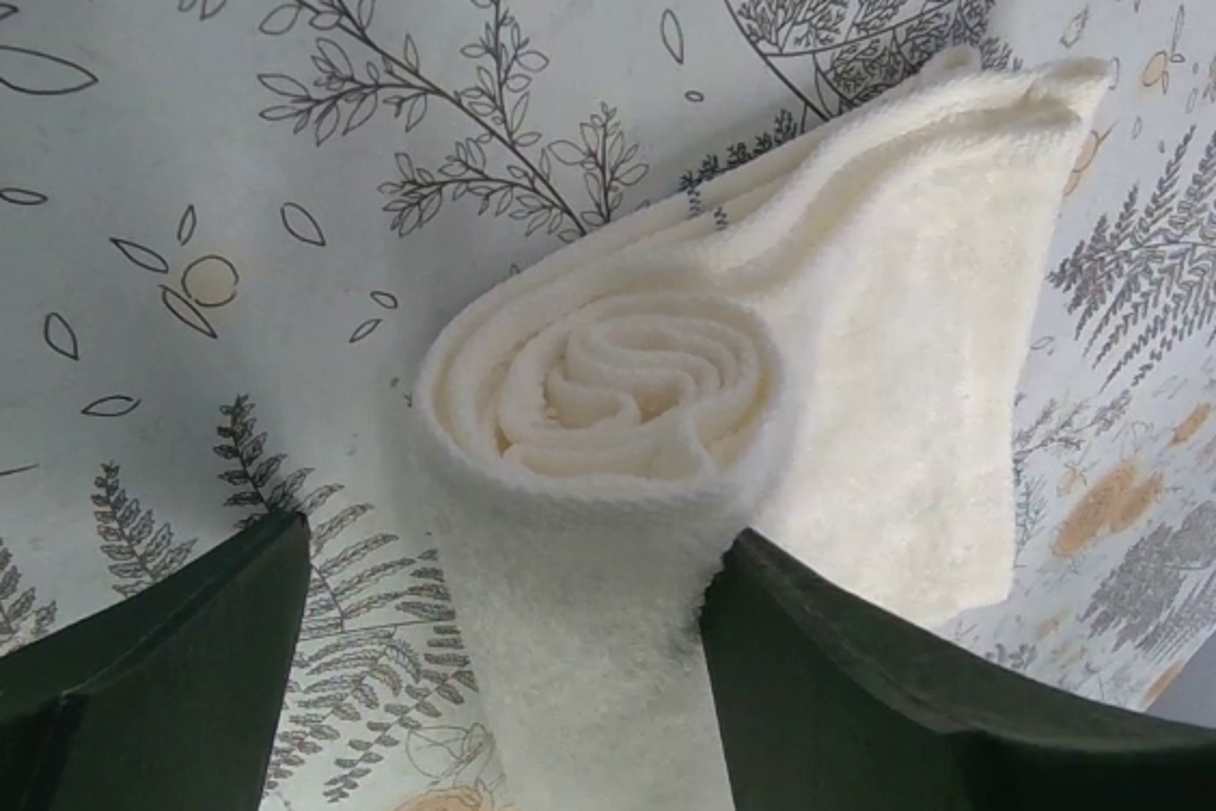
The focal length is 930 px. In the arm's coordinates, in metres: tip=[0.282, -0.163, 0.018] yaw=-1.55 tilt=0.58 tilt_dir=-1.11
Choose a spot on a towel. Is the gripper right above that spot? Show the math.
Towel: at (740, 367)
Where the gripper would land: (496, 529)
Error right in the image ≈ 0.037 m
Error up in the image ≈ 0.025 m
Image right, in the arm's axes = (cos(yaw), sin(yaw)) = (cos(-1.55), sin(-1.55)) = (0.021, -1.000)
Image up, in the arm's axes = (-sin(yaw), cos(yaw)) = (1.000, 0.021)
Move = error right × image right + error up × image up = 0.037 × (0.021, -1.000) + 0.025 × (1.000, 0.021) = (0.026, -0.036) m
Goal = tip + move = (0.282, -0.163) + (0.026, -0.036) = (0.308, -0.199) m
Length of the move = √(0.026² + (-0.036)²) = 0.044 m
Lined up (within 0.02 m)? 0.044 ≥ 0.02, so no
